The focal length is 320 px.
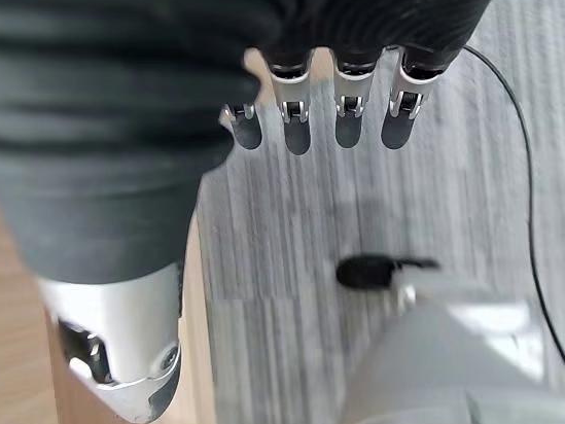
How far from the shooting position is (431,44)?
0.09m

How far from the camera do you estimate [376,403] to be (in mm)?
200

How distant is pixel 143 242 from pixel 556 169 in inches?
25.68

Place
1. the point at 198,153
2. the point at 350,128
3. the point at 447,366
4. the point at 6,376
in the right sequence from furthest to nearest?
the point at 6,376 > the point at 447,366 > the point at 350,128 > the point at 198,153

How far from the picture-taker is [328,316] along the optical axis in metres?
0.61

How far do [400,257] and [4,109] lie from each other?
596mm

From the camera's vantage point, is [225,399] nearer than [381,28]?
No

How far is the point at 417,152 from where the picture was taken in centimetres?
57.1

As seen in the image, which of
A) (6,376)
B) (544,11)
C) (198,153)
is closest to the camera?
(198,153)

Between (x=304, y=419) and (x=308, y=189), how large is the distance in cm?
44.2

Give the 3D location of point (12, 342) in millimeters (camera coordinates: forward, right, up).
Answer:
(613, -512, -247)

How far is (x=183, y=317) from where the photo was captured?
24.36 inches

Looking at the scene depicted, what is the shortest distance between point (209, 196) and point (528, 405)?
603 millimetres

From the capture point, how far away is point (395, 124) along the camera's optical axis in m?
0.16

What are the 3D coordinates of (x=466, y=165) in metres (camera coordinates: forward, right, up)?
(0.550, 0.312, 0.079)

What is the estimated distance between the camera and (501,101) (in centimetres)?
53.5

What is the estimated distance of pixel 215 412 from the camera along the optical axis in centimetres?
66.8

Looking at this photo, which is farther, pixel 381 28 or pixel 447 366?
pixel 447 366

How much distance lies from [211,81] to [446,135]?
23.31 inches

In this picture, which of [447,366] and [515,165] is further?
[515,165]

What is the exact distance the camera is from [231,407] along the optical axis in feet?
2.17

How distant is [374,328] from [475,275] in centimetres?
19.7

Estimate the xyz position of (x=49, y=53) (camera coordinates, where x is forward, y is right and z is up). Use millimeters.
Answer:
(43, -30, 21)
